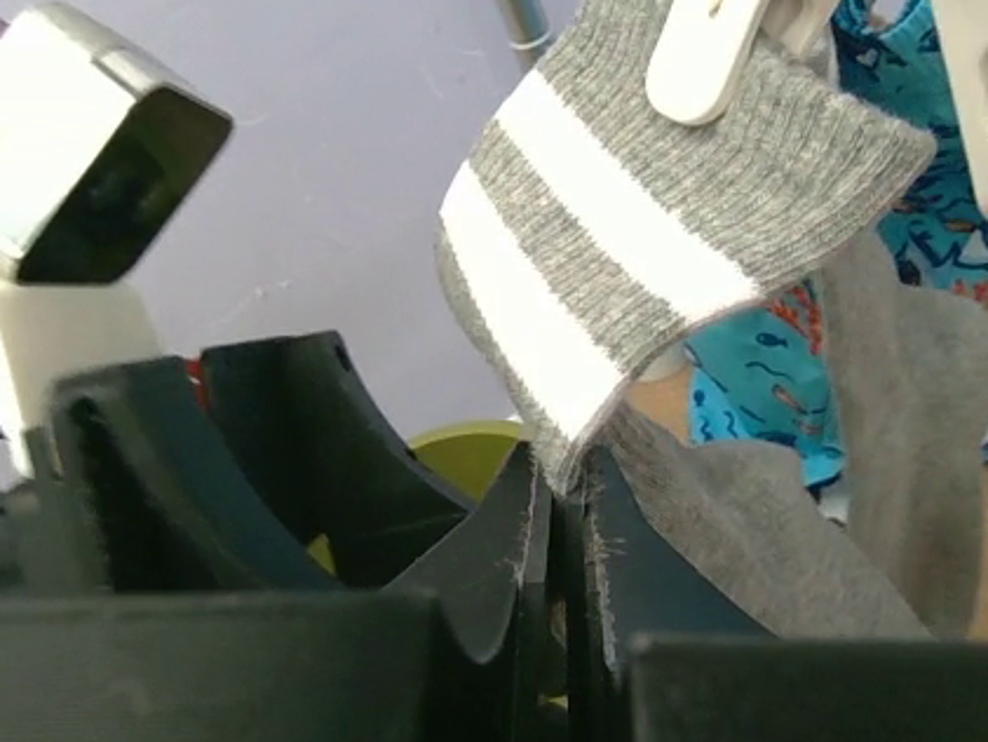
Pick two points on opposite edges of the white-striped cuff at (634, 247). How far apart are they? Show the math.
Actual size ≈ 5.7 cm
Opposite edges: (527, 405), (768, 53)
Size in the image = sqrt((768 - 527)^2 + (405 - 53)^2) = 427 px
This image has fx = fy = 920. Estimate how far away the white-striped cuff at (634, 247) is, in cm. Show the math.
Distance = focal length * actual size / size in the image = 920 * 5.7 / 427 = 12.3 cm
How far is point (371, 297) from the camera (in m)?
0.612
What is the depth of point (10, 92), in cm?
14.8
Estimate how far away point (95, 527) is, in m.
0.122
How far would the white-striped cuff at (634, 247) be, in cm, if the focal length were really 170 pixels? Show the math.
Distance = focal length * actual size / size in the image = 170 * 5.7 / 427 = 2.3 cm
